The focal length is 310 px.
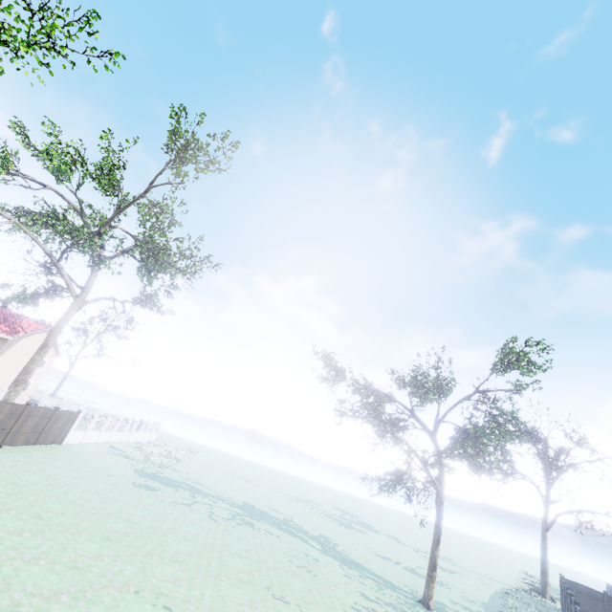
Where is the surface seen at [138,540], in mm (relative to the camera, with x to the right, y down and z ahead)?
(-6406, 8961, 11680)

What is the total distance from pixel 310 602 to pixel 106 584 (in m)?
7.24

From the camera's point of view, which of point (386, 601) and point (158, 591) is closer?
point (158, 591)

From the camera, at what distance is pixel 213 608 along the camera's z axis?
897cm

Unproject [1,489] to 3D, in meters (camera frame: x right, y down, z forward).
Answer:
(-12.03, 7.23, 12.09)

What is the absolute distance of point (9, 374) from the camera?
3634 centimetres

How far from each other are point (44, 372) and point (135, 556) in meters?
43.7

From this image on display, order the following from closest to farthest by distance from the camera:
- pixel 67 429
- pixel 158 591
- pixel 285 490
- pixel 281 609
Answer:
pixel 158 591 < pixel 281 609 < pixel 67 429 < pixel 285 490

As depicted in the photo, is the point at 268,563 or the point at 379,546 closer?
the point at 268,563

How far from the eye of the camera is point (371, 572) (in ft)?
61.0

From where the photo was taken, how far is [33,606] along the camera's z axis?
6754 mm

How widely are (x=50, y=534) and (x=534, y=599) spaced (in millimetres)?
36766

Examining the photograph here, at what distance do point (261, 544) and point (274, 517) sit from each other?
825cm

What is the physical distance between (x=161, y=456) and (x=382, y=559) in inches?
1002

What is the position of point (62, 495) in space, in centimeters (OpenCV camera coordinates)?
(-1076, 839, 1352)

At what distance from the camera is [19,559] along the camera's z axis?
322 inches

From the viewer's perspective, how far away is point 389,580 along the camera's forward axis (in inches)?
717

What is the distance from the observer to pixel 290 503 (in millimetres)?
34156

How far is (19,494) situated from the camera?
12.1 metres

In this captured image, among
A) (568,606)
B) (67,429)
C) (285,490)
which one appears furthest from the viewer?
(285,490)

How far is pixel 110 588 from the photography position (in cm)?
827

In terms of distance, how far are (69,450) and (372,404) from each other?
2227cm

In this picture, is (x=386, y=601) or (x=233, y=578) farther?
(x=386, y=601)
